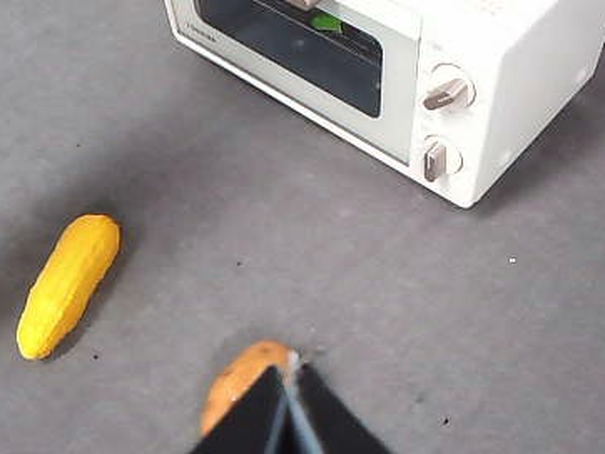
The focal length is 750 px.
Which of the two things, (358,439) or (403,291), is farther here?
(403,291)

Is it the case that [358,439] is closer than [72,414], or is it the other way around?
[358,439]

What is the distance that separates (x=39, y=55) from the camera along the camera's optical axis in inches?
31.81

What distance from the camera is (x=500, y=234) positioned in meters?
0.649

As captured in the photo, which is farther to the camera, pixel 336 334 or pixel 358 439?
pixel 336 334

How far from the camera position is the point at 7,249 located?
664 millimetres

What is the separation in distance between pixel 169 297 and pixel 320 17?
261 millimetres

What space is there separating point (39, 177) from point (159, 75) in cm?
16.5

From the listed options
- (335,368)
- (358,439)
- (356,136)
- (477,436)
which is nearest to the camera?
(358,439)

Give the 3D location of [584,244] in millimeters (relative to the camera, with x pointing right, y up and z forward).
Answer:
(237, -15, 640)

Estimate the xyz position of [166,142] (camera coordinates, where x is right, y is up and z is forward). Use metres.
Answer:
(-0.132, 0.082, 0.728)

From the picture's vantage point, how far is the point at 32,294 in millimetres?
597

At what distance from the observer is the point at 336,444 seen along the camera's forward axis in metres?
0.098

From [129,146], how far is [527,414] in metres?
0.432

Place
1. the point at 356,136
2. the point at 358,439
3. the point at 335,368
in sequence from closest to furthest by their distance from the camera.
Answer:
1. the point at 358,439
2. the point at 335,368
3. the point at 356,136

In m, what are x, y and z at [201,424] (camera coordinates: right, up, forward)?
(-0.071, -0.138, 0.523)

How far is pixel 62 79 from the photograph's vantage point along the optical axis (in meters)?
0.785

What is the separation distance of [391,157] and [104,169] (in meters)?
0.271

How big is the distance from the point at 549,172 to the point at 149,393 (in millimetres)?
399

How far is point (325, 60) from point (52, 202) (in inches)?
11.07

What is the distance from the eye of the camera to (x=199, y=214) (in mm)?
676

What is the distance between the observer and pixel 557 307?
0.607 metres

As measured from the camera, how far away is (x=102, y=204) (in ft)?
2.257
